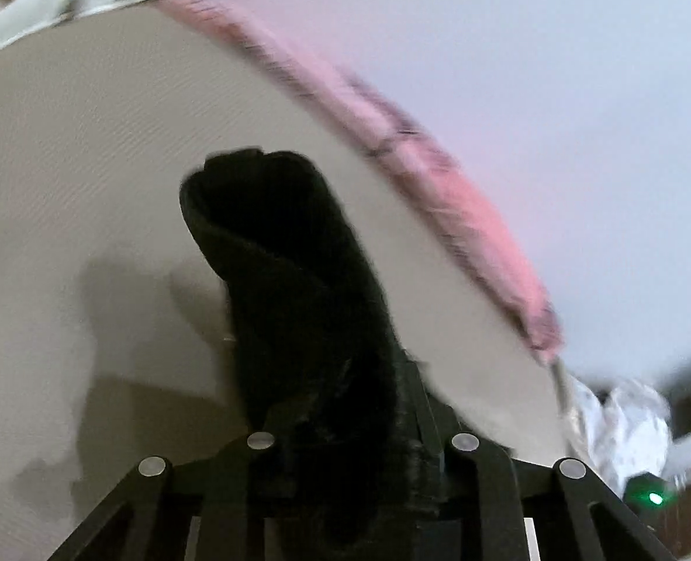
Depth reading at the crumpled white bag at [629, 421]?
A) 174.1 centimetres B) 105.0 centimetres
B
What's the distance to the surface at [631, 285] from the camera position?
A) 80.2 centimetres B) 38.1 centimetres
A
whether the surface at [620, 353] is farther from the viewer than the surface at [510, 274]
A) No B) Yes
B
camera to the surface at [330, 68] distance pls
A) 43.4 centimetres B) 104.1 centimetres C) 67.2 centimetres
A
